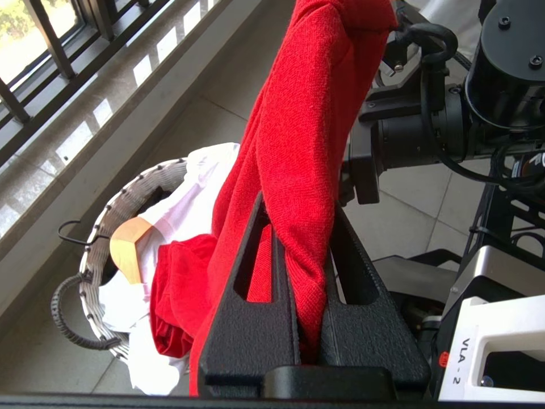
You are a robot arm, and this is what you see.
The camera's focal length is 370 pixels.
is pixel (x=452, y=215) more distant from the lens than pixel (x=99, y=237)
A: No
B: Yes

B

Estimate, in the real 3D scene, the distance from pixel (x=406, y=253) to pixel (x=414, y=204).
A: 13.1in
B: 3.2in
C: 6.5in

C

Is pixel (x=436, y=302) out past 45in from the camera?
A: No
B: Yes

A

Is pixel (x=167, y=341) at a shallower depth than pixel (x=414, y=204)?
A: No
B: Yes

B

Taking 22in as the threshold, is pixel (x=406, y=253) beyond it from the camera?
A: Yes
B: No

A

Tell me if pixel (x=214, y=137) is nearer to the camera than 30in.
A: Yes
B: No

B

